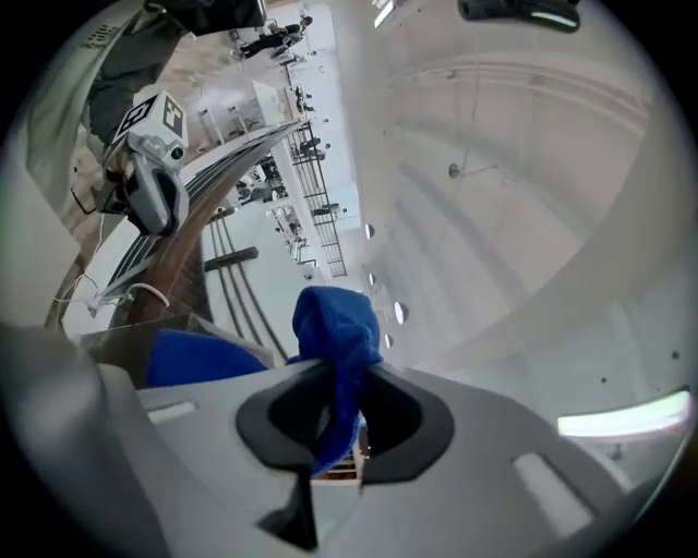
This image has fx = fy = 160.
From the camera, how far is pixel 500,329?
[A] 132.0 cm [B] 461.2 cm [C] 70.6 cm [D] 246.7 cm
C
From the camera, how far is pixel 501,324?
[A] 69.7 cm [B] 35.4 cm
A
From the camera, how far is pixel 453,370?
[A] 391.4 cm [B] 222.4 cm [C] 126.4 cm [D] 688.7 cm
C
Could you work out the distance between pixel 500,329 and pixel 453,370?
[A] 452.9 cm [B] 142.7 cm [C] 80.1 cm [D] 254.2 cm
C
